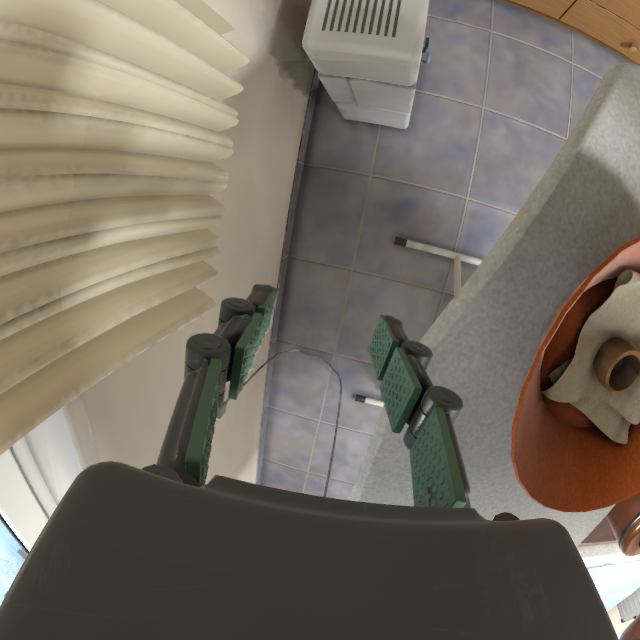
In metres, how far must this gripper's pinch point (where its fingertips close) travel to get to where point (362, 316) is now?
1.025

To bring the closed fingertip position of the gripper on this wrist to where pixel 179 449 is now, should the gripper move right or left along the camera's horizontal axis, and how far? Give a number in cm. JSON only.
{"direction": "left", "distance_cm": 3.4}

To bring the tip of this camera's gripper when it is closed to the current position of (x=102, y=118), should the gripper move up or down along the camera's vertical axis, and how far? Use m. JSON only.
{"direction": "up", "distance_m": 0.158}

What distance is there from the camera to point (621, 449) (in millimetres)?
211

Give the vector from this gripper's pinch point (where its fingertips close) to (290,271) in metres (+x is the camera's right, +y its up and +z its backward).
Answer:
(-0.109, 0.184, -1.015)

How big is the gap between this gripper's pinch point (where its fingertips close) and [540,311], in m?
0.187

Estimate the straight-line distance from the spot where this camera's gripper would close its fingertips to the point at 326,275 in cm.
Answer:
100.6

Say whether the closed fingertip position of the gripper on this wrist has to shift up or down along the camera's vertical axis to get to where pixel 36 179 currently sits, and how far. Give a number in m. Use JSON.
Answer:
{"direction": "up", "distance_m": 0.097}

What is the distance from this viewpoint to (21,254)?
0.484 ft

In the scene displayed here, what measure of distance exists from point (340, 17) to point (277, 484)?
1838 mm

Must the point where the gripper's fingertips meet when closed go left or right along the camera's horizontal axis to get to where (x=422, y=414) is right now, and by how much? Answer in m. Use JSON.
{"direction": "right", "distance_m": 0.036}

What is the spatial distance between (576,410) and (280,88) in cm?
87.6

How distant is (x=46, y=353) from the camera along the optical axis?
187 millimetres

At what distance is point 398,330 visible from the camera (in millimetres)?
168

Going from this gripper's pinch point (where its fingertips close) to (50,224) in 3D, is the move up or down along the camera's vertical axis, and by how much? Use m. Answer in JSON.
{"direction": "up", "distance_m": 0.075}

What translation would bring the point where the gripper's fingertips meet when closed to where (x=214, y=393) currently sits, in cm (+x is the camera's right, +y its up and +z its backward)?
(-3.2, -1.3, 8.1)

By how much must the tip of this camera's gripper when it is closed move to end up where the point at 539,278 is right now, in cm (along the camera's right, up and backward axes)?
(17.1, 4.1, -5.0)

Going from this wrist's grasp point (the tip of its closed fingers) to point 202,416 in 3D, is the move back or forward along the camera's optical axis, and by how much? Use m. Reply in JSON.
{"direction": "back", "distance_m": 0.092}

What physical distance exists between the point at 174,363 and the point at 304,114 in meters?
0.845

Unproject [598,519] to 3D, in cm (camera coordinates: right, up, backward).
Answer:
(38.6, -27.6, -28.1)
